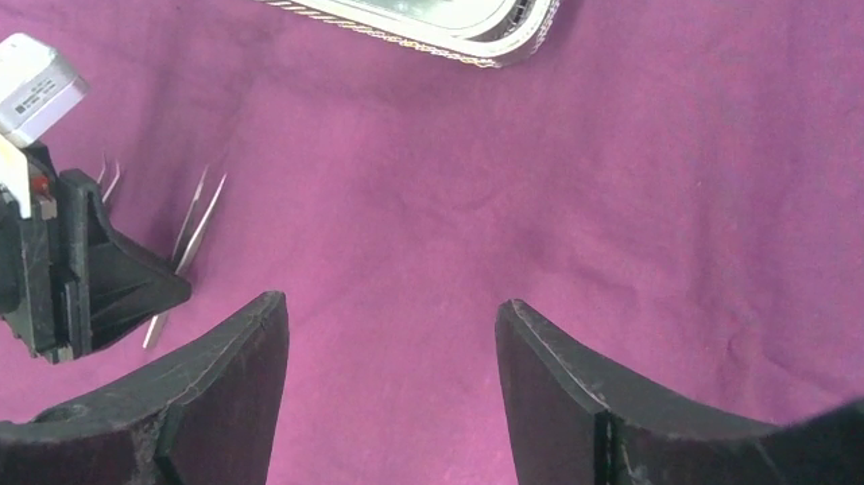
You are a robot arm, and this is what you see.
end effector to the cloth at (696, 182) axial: 5 inches
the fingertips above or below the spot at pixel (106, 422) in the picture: above
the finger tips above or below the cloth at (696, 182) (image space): below
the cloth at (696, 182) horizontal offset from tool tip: right 6 inches
